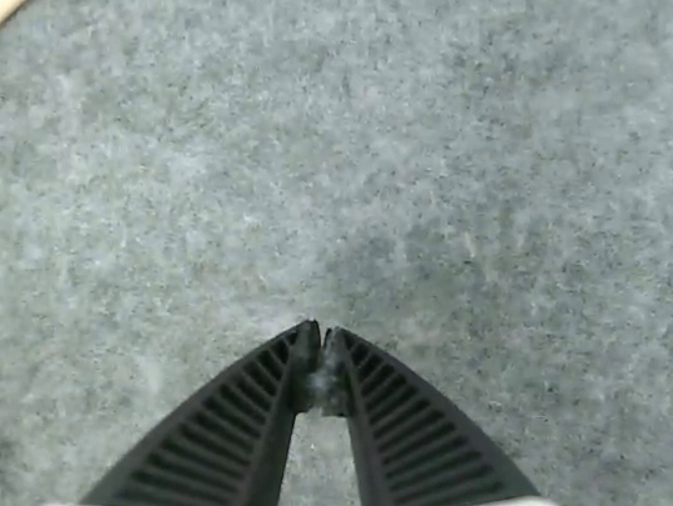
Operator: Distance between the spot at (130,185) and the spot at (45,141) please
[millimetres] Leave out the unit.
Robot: 31
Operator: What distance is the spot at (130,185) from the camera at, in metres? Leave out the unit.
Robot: 0.172
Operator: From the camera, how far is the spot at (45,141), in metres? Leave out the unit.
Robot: 0.177
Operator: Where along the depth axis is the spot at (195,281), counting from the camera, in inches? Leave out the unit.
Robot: 6.5
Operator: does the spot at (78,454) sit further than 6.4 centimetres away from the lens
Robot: yes
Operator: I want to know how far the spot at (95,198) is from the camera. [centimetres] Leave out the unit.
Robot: 17.2
